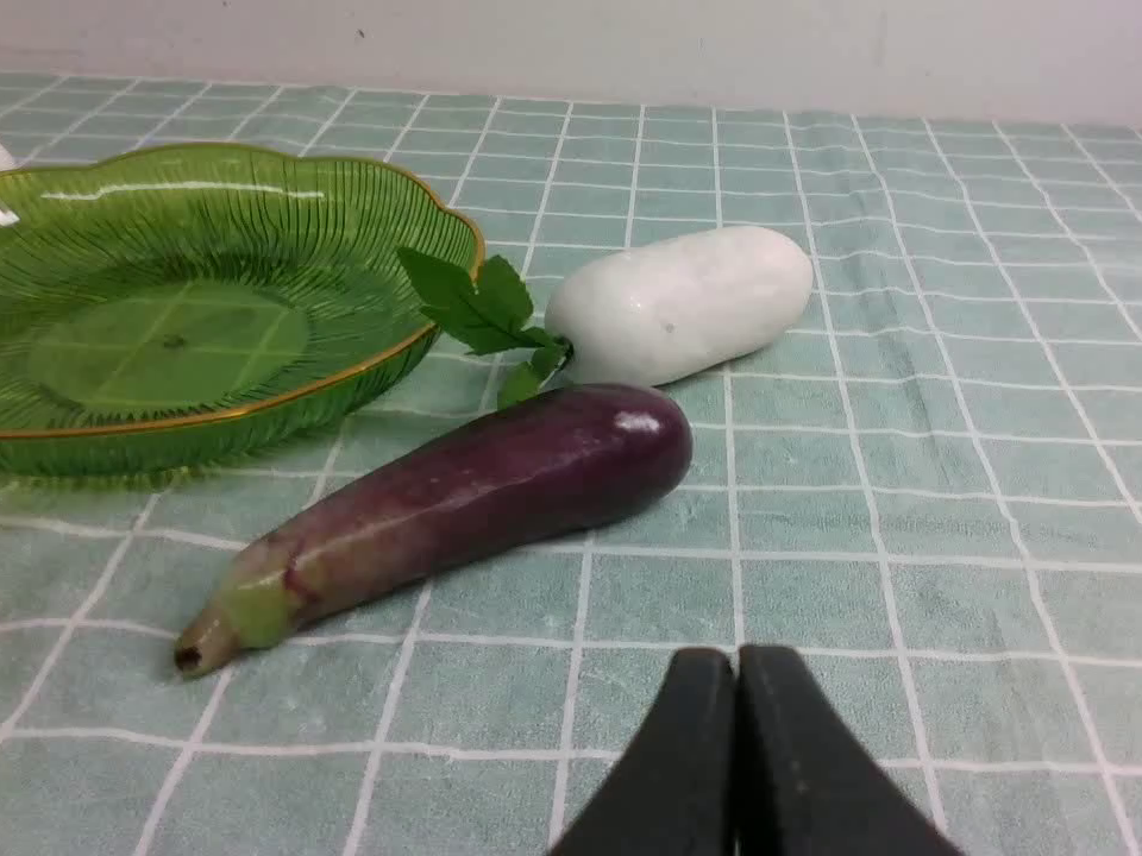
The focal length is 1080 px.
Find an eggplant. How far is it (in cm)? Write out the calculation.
Location: (569, 459)
Edge pixels: (213, 593), (685, 417)
Size in pixels = sqrt((685 - 213)^2 + (593 - 417)^2) = 504 px
Actual size: about 15.2 cm
Distance from the camera = focal length * actual size / size in pixels = 1080 * 15.2 / 504 = 32.6 cm
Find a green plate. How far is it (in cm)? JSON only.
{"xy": [168, 304], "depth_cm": 46.8}
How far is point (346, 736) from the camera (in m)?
0.28
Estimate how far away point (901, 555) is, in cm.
35.5
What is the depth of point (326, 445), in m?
0.39
